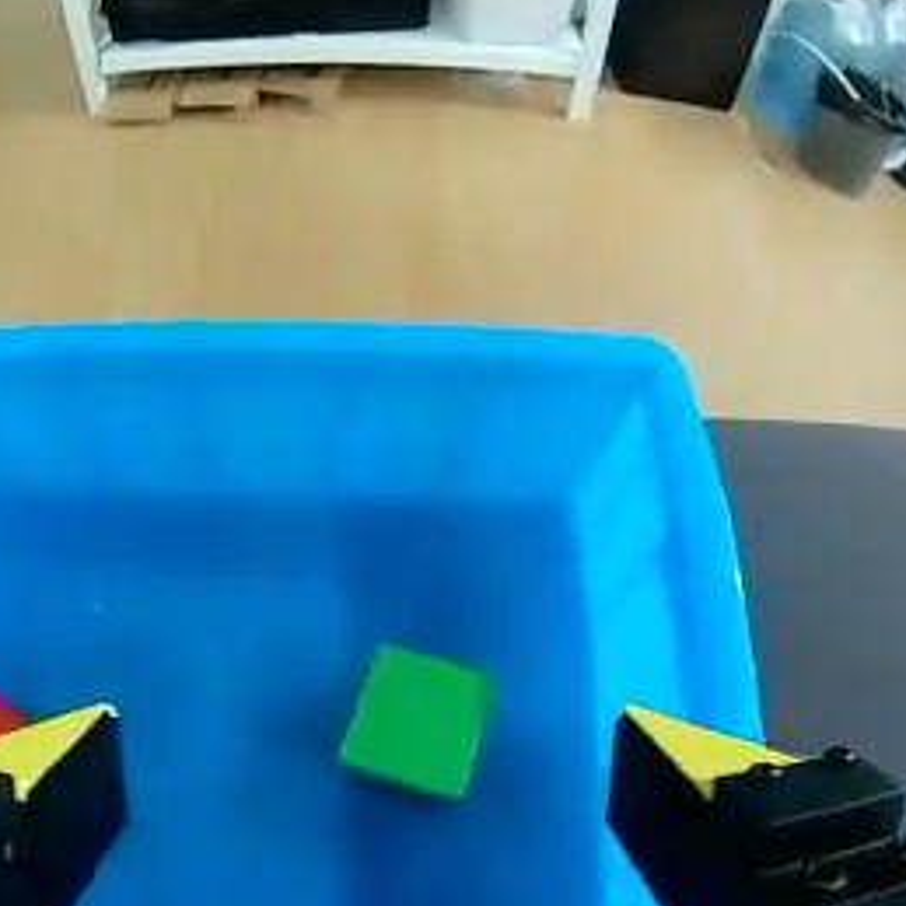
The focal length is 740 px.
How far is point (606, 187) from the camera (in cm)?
142.8
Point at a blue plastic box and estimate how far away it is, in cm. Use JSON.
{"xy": [176, 522], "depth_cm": 21.5}
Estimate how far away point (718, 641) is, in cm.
13.6
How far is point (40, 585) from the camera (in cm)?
20.3
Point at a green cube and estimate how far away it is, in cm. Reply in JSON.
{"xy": [425, 711], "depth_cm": 17.7}
